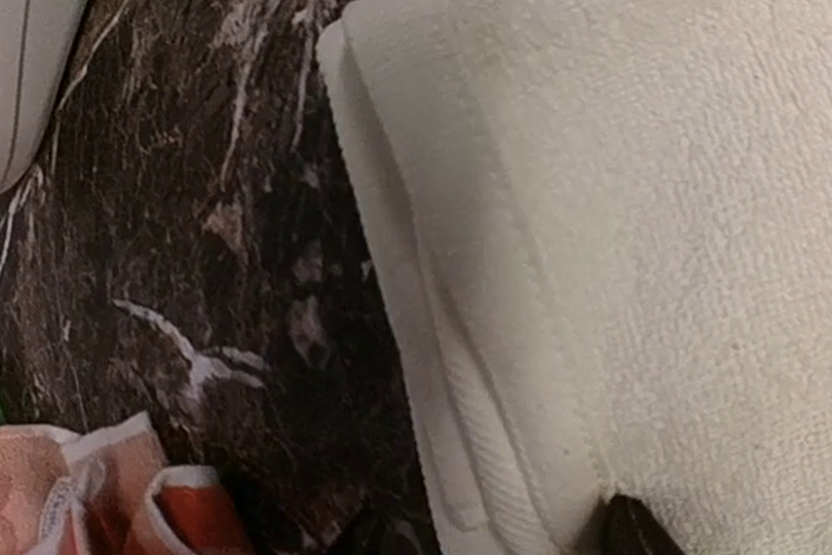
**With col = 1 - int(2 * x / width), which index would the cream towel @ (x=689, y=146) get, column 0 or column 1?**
column 0

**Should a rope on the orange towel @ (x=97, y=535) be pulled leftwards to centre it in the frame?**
no

